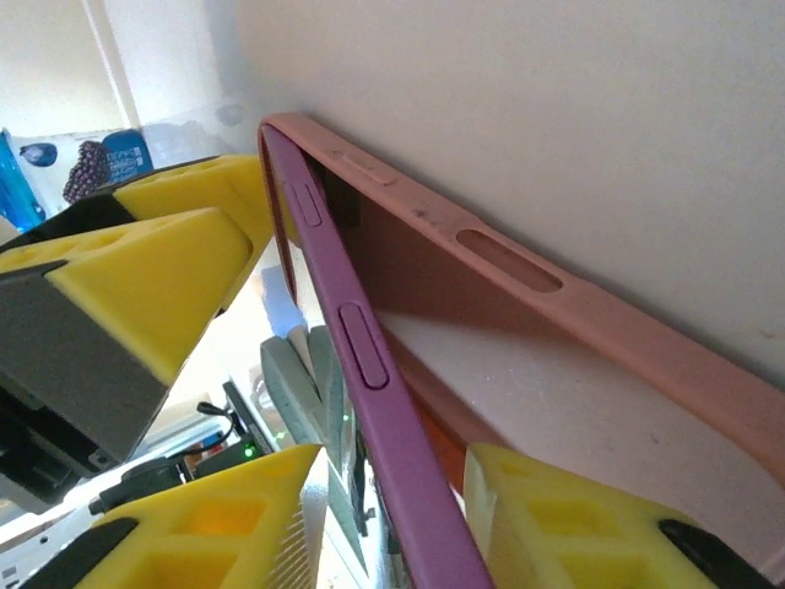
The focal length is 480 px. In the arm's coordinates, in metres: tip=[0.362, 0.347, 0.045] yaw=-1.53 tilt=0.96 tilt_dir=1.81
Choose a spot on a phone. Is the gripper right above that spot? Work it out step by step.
Phone: pixel (363, 350)
Where the gripper would land: (506, 398)
Gap right in the picture ~ -0.004 m
Gap up in the picture ~ 0.029 m
Picture right, in the arm's axes = (cos(yaw), sin(yaw)) = (cos(-1.53), sin(-1.53)) = (0.041, -0.999)
Picture up, in the arm's axes = (-sin(yaw), cos(yaw)) = (0.999, 0.041)
Move = gap right * picture right + gap up * picture up = -0.004 * (0.041, -0.999) + 0.029 * (0.999, 0.041) = (0.029, 0.005) m
Goal = tip + move = (0.362, 0.347) + (0.029, 0.005) = (0.391, 0.352) m
Distance to move = sqrt(0.029**2 + 0.005**2) = 0.029 m
Lined up (within 0.02 m)? 0.029 >= 0.02, so no
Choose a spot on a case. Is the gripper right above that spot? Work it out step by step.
Case: pixel (528, 276)
Where the gripper would land: (506, 398)
Gap right in the picture ~ 0.007 m
Gap up in the picture ~ 0.040 m
Picture right, in the arm's axes = (cos(yaw), sin(yaw)) = (cos(-1.53), sin(-1.53)) = (0.041, -0.999)
Picture up, in the arm's axes = (-sin(yaw), cos(yaw)) = (0.999, 0.041)
Move = gap right * picture right + gap up * picture up = 0.007 * (0.041, -0.999) + 0.040 * (0.999, 0.041) = (0.040, -0.005) m
Goal = tip + move = (0.362, 0.347) + (0.040, -0.005) = (0.402, 0.342) m
Distance to move = sqrt(0.040**2 + (-0.005)**2) = 0.040 m
Lined up (within 0.02 m)? 0.040 >= 0.02, so no
